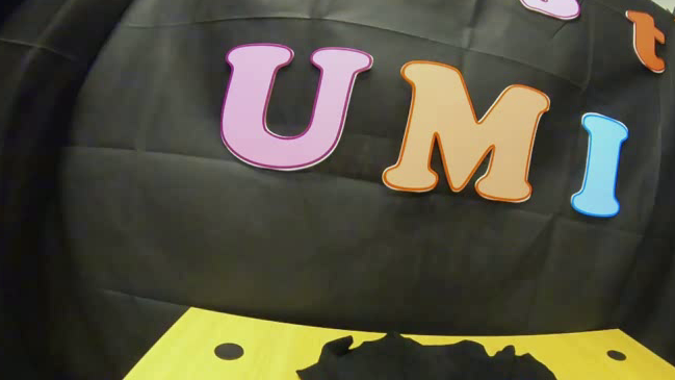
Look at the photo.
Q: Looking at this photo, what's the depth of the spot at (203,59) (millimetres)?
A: 660 mm
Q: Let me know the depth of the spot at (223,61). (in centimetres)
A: 65.8 cm
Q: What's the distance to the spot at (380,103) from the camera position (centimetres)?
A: 63.4 cm
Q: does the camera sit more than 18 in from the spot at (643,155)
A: yes
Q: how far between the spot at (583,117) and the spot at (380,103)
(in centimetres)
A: 49.0 cm
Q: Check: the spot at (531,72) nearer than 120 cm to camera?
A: yes
